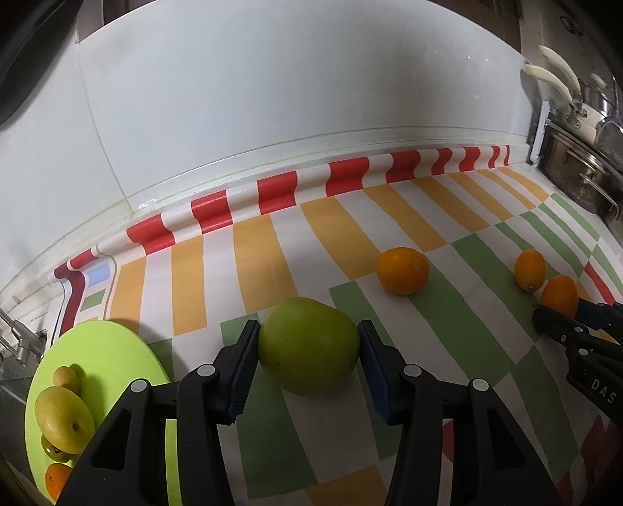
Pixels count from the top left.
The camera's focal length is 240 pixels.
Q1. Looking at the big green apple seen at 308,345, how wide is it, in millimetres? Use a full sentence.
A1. Side to side, the width of the big green apple seen at 308,345 is about 46 millimeters.

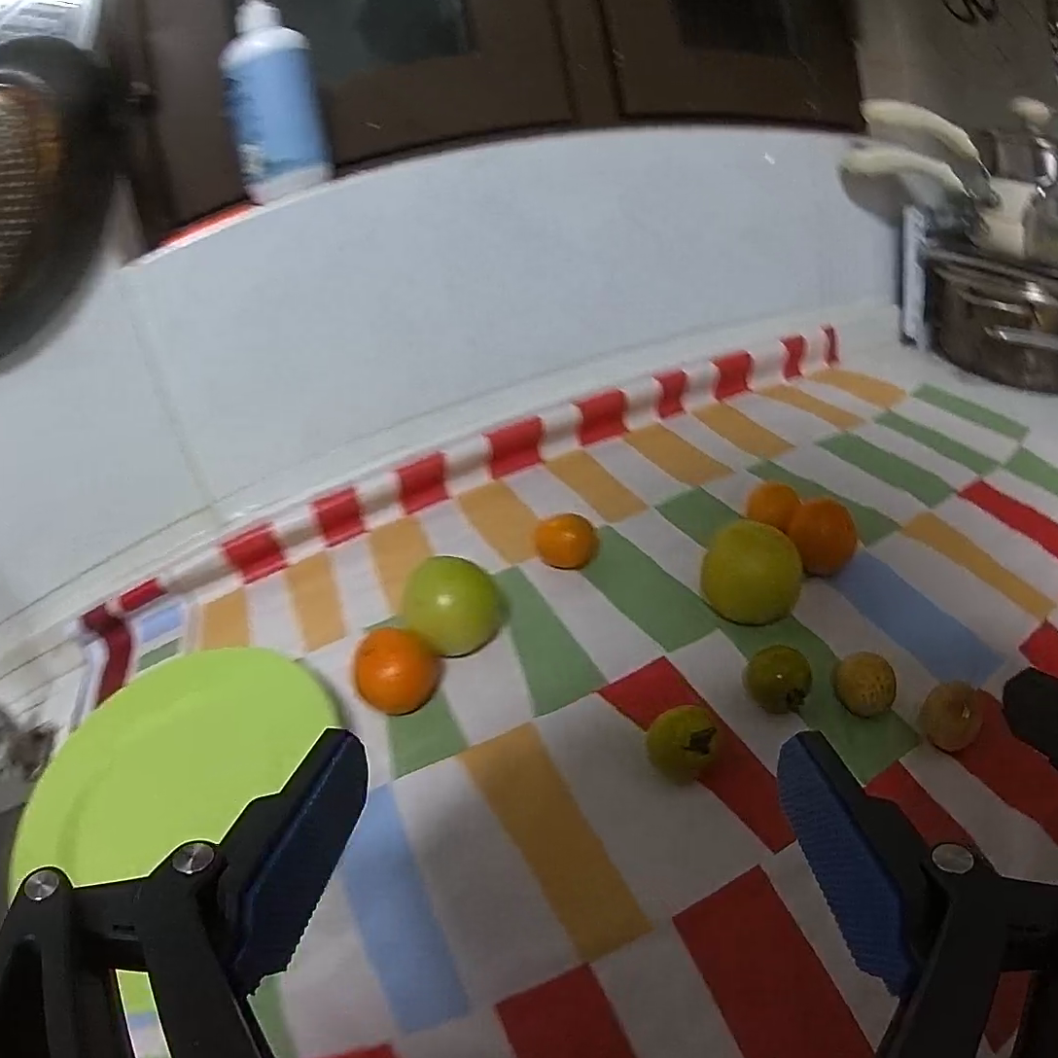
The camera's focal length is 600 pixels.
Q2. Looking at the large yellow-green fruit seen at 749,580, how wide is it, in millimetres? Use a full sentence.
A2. Side to side, the width of the large yellow-green fruit seen at 749,580 is about 48 millimeters.

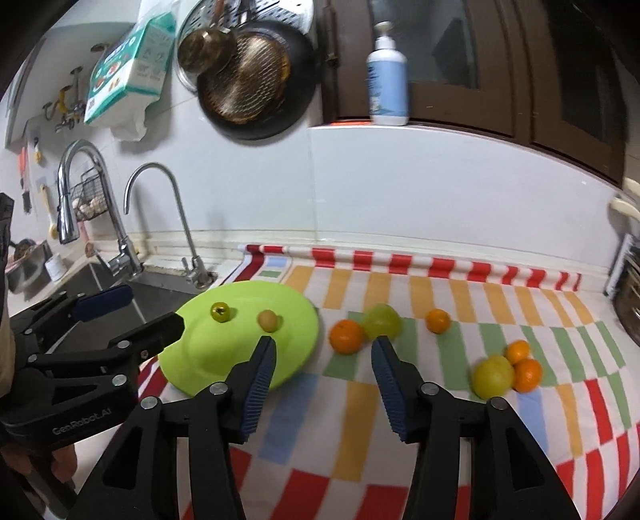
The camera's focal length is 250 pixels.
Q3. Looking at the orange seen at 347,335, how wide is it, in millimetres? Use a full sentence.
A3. Side to side, the width of the orange seen at 347,335 is about 41 millimeters.

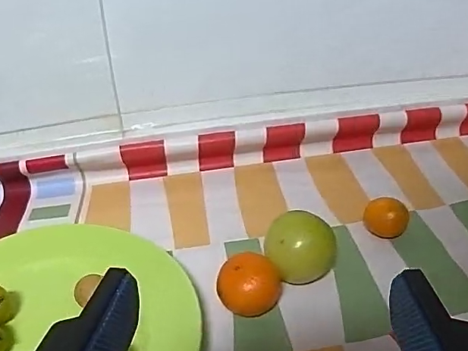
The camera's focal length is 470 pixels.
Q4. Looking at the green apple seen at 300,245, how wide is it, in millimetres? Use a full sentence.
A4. Side to side, the width of the green apple seen at 300,245 is about 44 millimeters.

